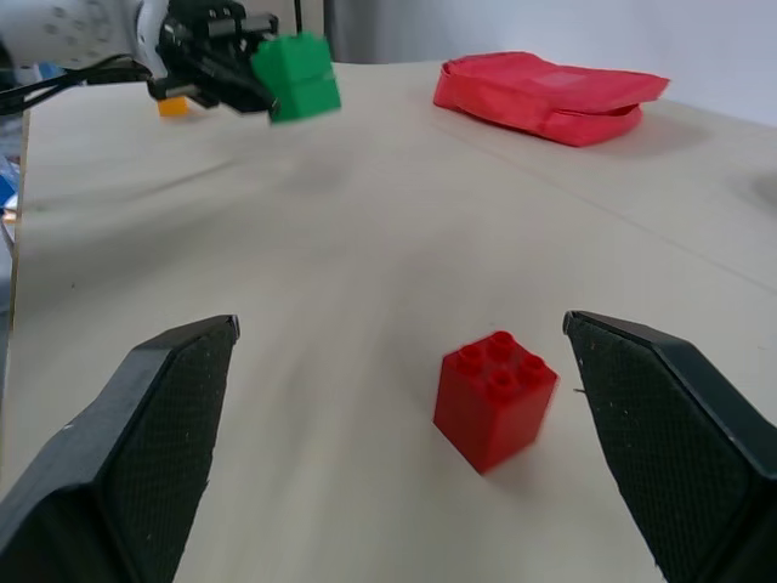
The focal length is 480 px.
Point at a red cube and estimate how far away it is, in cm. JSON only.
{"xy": [497, 398], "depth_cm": 16.1}
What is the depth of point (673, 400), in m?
0.068
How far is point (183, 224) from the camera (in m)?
0.325
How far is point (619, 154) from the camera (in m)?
0.471
